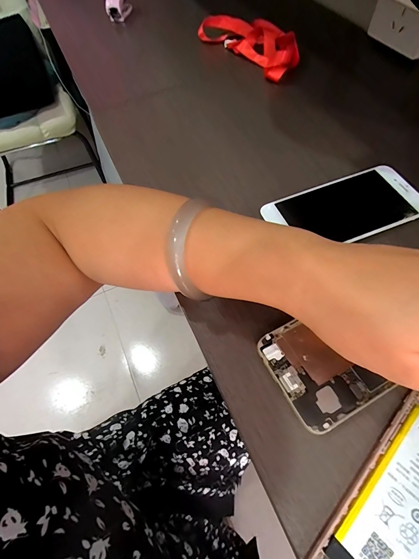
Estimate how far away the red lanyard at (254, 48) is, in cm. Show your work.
Endpoints: (206, 16), (295, 67)
Actual size ≈ 13.9 cm
Size in pixels = √((295 − 206)² + (67 − 16)²) = 103 px
Focal length ≈ 290 px
Distance = focal length × actual size ÷ size in pixels = 290 × 13.9 ÷ 103 = 39.1 cm
